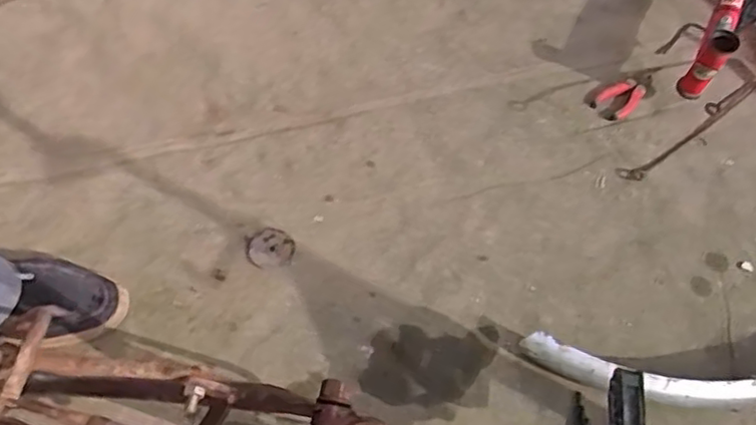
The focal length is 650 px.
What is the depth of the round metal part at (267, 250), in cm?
85.6
